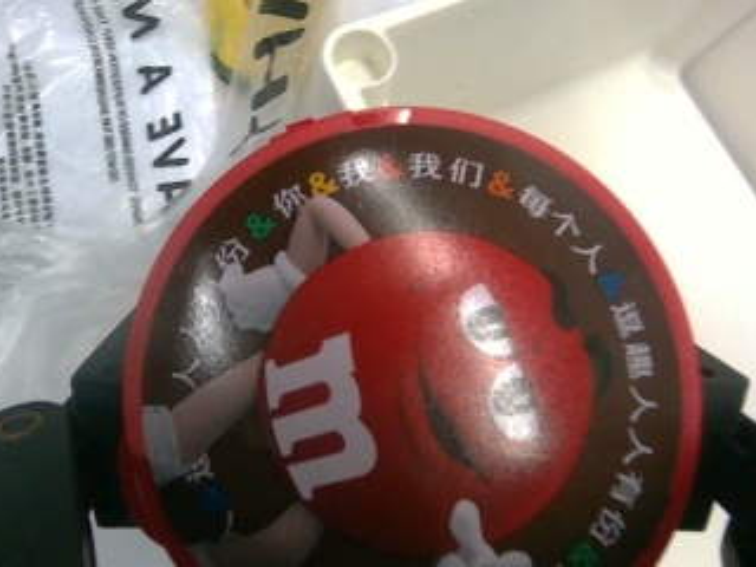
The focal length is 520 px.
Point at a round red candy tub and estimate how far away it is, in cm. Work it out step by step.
Location: (412, 343)
Opposite edges: (131, 336), (691, 336)
Apparent size = 691 − 131 = 560 px
Physical size ≈ 5.9 cm
Depth = focal length × physical size ÷ apparent size = 520 × 5.9 ÷ 560 = 5.5 cm
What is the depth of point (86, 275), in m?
0.17
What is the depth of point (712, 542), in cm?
18.8
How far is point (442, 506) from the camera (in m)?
0.05
